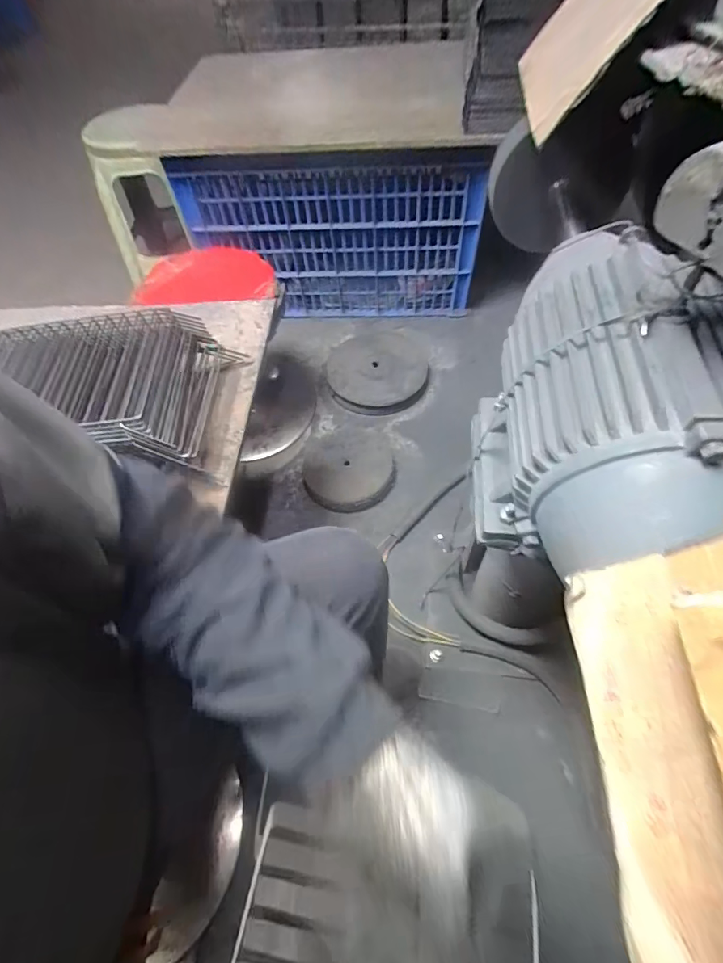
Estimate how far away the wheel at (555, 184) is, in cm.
69.6
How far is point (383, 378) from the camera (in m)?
1.27
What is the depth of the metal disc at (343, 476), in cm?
112.7
